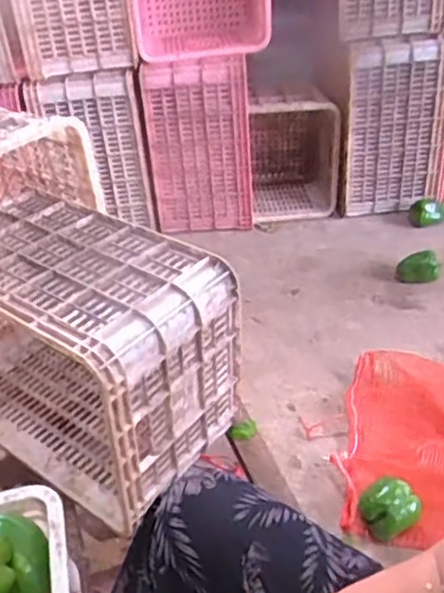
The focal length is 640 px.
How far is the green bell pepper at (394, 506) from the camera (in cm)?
97.6
